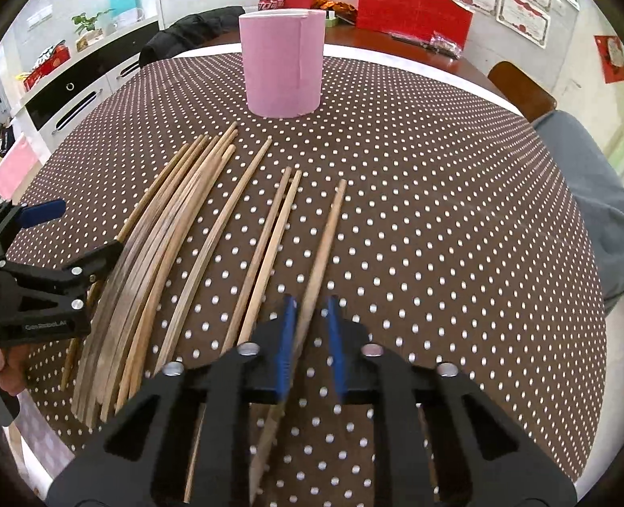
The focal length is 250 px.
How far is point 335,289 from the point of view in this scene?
0.136 metres

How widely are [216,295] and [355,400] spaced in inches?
3.79

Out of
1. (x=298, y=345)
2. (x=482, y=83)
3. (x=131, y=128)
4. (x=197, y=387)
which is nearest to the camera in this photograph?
(x=197, y=387)

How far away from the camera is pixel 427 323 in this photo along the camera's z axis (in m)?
0.127

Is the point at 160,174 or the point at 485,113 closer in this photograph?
the point at 160,174

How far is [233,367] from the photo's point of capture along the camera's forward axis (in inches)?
2.76

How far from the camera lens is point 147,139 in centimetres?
20.6

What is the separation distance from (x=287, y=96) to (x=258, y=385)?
0.230 m

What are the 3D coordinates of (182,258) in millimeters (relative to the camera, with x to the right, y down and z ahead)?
(-82, 4, 142)

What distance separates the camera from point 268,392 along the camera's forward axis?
66 mm

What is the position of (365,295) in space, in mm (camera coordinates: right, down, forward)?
(30, 24, 135)

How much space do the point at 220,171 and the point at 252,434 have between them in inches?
7.01

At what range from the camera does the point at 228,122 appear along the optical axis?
21.5cm

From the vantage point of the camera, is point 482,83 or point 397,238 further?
point 482,83

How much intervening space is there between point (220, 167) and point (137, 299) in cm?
11.5

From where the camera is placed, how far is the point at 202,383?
6.5cm

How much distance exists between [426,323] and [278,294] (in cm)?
8.5

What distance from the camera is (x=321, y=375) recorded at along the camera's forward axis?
0.113 m

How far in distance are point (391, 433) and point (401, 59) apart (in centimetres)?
55.8

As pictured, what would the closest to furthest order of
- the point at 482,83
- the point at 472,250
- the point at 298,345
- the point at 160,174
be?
the point at 298,345 → the point at 472,250 → the point at 160,174 → the point at 482,83

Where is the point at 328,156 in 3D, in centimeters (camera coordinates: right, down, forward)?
(1.3, -7.8, 18.9)

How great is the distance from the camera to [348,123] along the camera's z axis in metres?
0.215

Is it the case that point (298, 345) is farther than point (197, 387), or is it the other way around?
point (298, 345)
